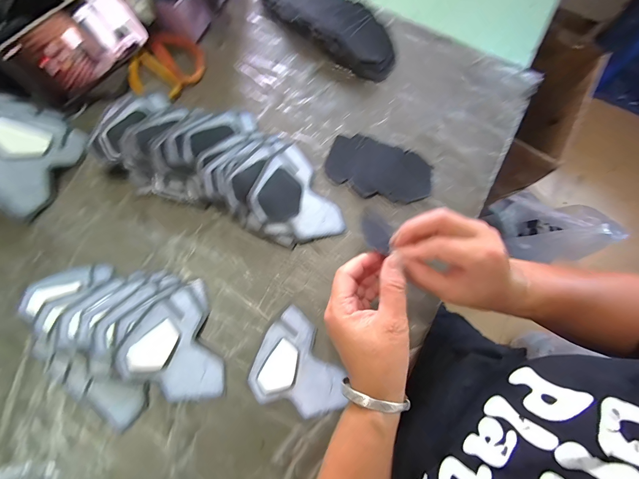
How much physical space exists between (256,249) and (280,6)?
0.351 meters

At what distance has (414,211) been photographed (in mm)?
381

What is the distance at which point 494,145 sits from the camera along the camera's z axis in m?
0.403

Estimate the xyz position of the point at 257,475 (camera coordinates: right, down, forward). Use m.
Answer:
(-0.066, 0.250, 0.314)

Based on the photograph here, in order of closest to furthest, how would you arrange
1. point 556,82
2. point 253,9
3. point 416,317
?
1. point 416,317
2. point 253,9
3. point 556,82

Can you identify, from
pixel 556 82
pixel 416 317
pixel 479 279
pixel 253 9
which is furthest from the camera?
pixel 556 82

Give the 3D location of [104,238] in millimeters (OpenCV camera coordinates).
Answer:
(-275, -1, 379)

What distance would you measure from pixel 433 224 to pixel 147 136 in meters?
0.342

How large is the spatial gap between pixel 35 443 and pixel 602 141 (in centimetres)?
196.0

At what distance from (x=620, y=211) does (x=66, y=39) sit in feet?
6.761

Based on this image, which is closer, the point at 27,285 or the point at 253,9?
the point at 27,285

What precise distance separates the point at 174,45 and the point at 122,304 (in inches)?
14.44

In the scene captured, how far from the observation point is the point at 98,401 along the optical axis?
330 millimetres

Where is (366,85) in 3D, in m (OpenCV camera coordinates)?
(0.067, -0.220, 0.425)

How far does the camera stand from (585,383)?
207mm

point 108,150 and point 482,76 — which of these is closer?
point 108,150

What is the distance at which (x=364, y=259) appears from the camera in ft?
0.891

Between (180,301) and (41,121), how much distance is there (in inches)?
11.38

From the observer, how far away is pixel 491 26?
25.33 inches

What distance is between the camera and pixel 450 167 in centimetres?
39.8

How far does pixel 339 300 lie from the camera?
254 millimetres

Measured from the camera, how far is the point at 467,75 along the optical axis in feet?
1.397

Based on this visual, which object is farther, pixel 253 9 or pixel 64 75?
pixel 253 9
